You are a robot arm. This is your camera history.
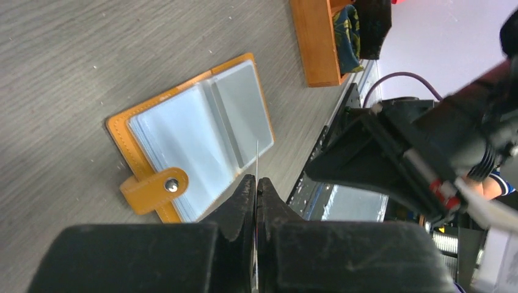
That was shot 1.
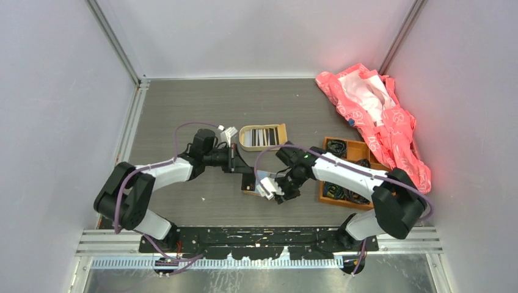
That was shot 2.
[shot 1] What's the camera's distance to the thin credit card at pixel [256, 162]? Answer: Maybe 294 millimetres.
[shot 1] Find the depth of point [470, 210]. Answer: It's about 173 millimetres away.
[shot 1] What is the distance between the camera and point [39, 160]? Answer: Somewhere near 138 millimetres.
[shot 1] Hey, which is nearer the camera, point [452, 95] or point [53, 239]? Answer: Going with point [53, 239].
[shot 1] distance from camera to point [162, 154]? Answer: Looks like 189 millimetres.
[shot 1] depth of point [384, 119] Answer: 217 millimetres.
